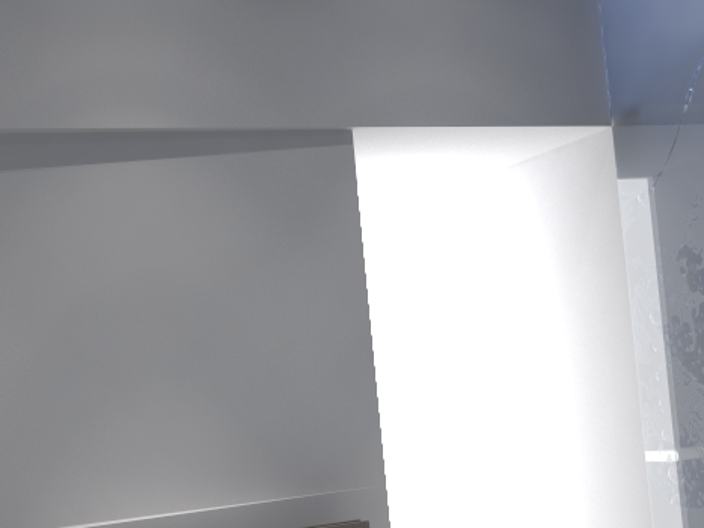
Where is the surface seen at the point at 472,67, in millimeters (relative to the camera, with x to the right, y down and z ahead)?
(387, -628, 4340)

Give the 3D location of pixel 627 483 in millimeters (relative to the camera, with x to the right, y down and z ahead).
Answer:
(950, 755, 4548)

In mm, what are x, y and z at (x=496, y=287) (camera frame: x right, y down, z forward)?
(577, 95, 5327)

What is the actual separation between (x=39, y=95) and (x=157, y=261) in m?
0.56

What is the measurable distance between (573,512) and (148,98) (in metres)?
2.21

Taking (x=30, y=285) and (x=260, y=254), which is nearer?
(x=30, y=285)

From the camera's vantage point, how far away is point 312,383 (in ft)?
13.2

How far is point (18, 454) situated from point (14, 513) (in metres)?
0.16

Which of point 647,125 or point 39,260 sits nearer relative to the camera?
point 39,260

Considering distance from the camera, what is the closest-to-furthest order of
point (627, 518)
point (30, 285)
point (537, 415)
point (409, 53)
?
point (30, 285)
point (409, 53)
point (627, 518)
point (537, 415)

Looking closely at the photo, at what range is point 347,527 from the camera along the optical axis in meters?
3.76

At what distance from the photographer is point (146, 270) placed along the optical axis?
12.7 feet

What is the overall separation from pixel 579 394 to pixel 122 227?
6.07 ft

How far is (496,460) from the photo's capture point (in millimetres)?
5393

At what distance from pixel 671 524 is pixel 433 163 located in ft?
5.15

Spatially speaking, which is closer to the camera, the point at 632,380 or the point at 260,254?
the point at 260,254

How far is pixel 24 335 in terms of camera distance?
12.1 ft

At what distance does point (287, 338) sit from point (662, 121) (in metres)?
1.38

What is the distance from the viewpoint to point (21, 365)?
12.1ft

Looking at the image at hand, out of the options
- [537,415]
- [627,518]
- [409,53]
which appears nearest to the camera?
[409,53]

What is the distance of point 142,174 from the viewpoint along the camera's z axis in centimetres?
389

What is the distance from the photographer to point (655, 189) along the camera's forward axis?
4.30 m

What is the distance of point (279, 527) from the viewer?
12.7 feet
